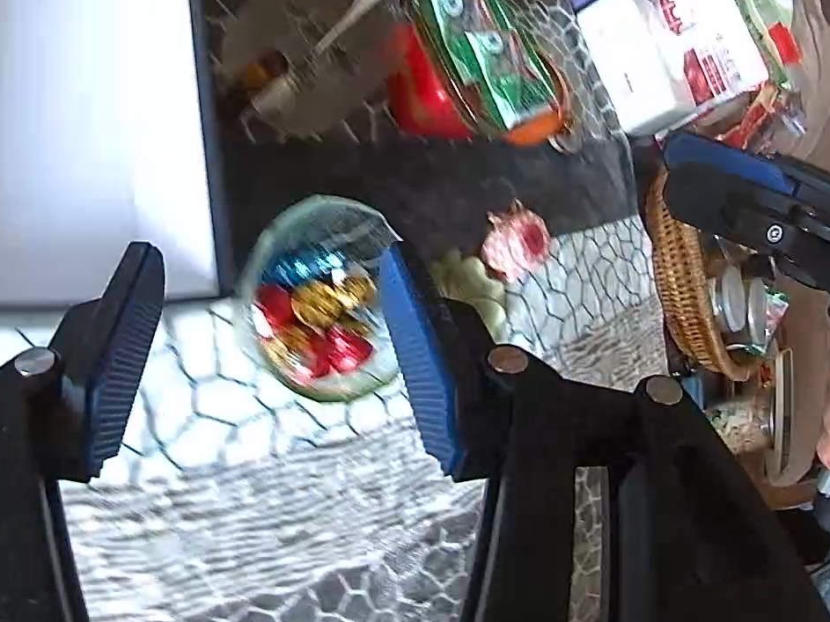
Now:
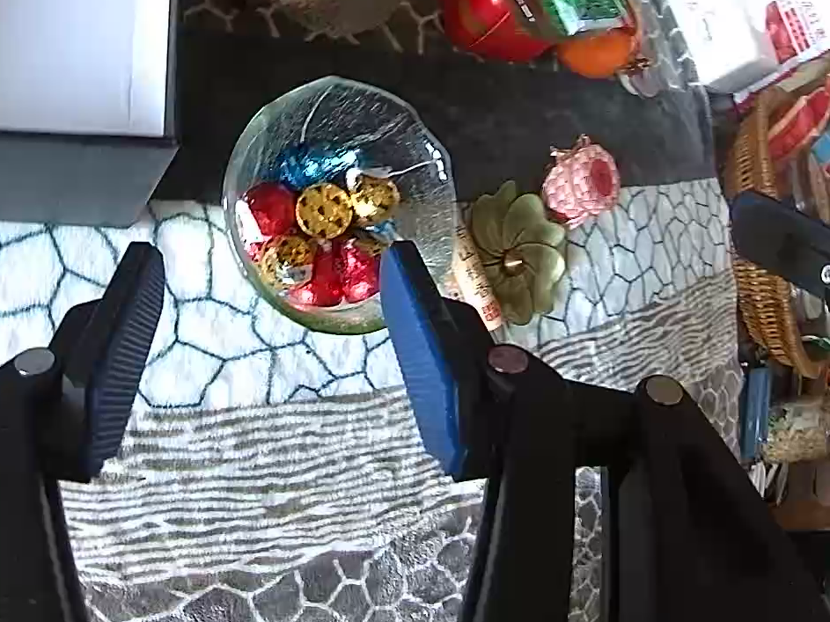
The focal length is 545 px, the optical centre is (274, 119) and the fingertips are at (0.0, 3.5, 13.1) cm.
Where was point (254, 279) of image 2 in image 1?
[260, 361]
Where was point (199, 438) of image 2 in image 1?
[222, 491]
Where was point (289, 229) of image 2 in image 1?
[290, 322]
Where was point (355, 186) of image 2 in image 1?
[340, 284]
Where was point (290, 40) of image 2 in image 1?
[264, 143]
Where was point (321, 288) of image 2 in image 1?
[317, 364]
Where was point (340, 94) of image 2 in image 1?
[325, 211]
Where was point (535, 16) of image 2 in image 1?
[476, 112]
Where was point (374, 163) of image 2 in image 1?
[351, 258]
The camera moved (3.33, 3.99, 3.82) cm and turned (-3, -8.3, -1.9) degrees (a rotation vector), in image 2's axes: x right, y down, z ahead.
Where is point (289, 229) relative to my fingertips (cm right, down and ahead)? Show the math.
In image 1: (290, 322)
Lens distortion: small
With the camera's turn undone = (290, 322) rotated by (3, 8.3, 1.9) degrees = (363, 294)
Parallax in x = 363 − 289 = 74 px
Pixels from centre = 363 − 274 = 89 px
Depth = (focal length × move right − pixels from centre × move ahead) / parallax = (545 × 3.33 − 89 × 3.82) / 74 = (1814.85 − 339.98) / 74 = 1474.87 / 74 = 19.9 cm
Right of the camera = (x − centre x) × depth / focal length = (289 − 274) × 19.9 / 545 = 0.5 cm
Down from the camera = (y − centre y) × depth / focal length = (229 − 119) × 19.9 / 545 = 4.0 cm
Offset = (right, down, depth) − fingertips = (0.5, 4.0, 19.9) − (0.0, 3.5, 13.1) = (0.5, 0.5, 6.8) cm
Between the fingers? no
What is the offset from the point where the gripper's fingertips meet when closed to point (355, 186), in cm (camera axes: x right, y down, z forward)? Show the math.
In image 1: (340, 284)
Lens distortion: too large to triangulate
Depth ≈ 20.2 cm
Right of the camera = (x − centre x) × depth / focal length = (355 − 274) × 20.2 / 545 = 3.0 cm
Down from the camera = (y − centre y) × depth / focal length = (186 − 119) × 20.2 / 545 = 2.5 cm
Offset = (right, down, depth) − fingertips = (3.0, 2.5, 20.2) − (0.0, 3.5, 13.1) = (3.0, -1.0, 7.1) cm
Between the fingers? no
